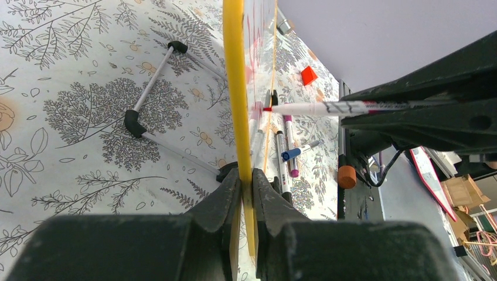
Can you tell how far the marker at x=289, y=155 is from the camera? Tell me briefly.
The depth is 33.8 cm.
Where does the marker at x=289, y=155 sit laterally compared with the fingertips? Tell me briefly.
About 5.5 cm right.
